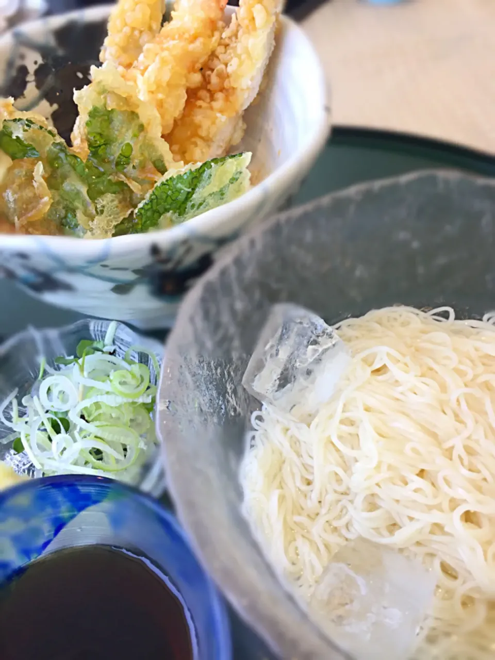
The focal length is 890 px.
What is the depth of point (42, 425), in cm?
27.3
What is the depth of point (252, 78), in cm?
28.5
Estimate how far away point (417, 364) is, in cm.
26.3
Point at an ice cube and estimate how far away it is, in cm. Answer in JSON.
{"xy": [295, 361], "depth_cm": 25.7}
